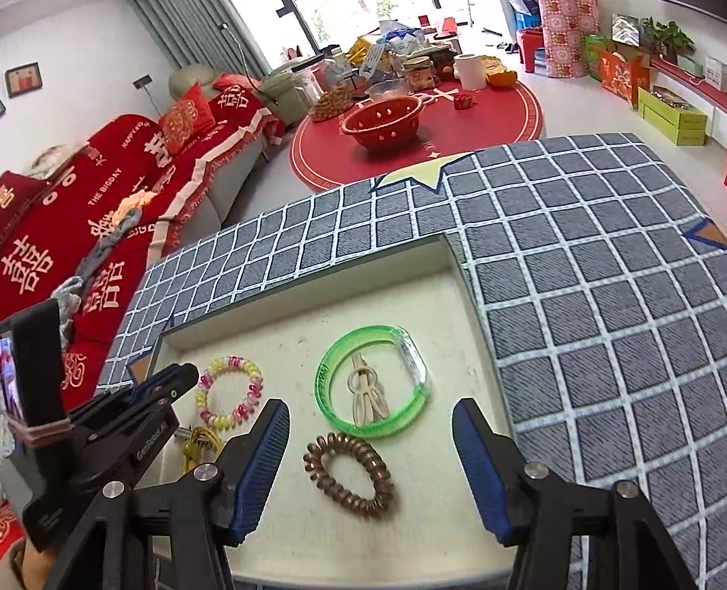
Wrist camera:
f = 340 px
How far away from the viewer does the surface at (529, 194) sit? (in m)
Answer: 0.271 m.
Assess if the surface at (336, 487) is at a larger distance from the camera than the surface at (525, 234).
Answer: No.
How big is the depth gap between the surface at (164, 173) and the surface at (394, 87)? (in m)
Answer: 0.635 m.
How far away from the viewer does the surface at (590, 167) sit? (in m)
Answer: 0.264 m.
What's the depth of the surface at (618, 316) in this frame? (in m)
Answer: 0.174 m.
Can you estimate how far the surface at (529, 194) is from the surface at (525, 234)? (in m)
Answer: 0.055 m.
